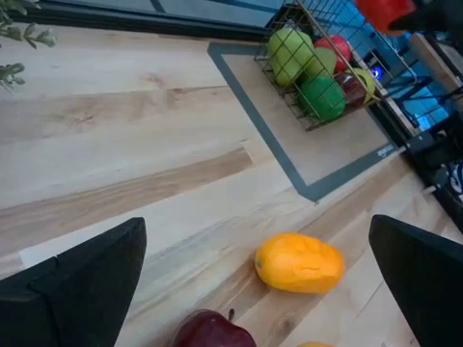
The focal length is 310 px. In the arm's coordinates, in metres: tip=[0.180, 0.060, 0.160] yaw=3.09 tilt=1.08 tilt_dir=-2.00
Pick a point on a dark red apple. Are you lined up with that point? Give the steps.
Dark red apple: at (208, 331)
Going straight down, the gripper lands at: (108, 316)
Error right in the picture ≈ 0.056 m
Error up in the picture ≈ -0.011 m
Picture right, in the arm's axes = (cos(yaw), sin(yaw)) = (cos(3.09), sin(3.09)) = (-0.999, 0.052)
Picture up, in the arm's axes = (-sin(yaw), cos(yaw)) = (-0.052, -0.999)
Move = error right · picture right + error up · picture up = 0.056 · (-0.999, 0.052) + (-0.011) · (-0.052, -0.999) = (-0.055, 0.014) m
New position = tip + move = (0.180, 0.060) + (-0.055, 0.014) = (0.125, 0.074) m
Length of the move = √((-0.055)² + 0.014²) = 0.057 m
Lined up (within 0.02 m)? 0.057 ≥ 0.02, so no
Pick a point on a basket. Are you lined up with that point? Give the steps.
Basket: at (324, 92)
Going straight down, the gripper lands at: (108, 316)
Error right in the picture ≈ 0.244 m
Error up in the picture ≈ 0.350 m
Picture right, in the arm's axes = (cos(yaw), sin(yaw)) = (cos(3.09), sin(3.09)) = (-0.999, 0.052)
Picture up, in the arm's axes = (-sin(yaw), cos(yaw)) = (-0.052, -0.999)
Move = error right · picture right + error up · picture up = 0.244 · (-0.999, 0.052) + 0.350 · (-0.052, -0.999) = (-0.262, -0.337) m
New position = tip + move = (0.180, 0.060) + (-0.262, -0.337) = (-0.082, -0.277) m
Length of the move = √((-0.262)² + (-0.337)²) = 0.427 m
Lined up (within 0.02 m)? 0.427 ≥ 0.02, so no
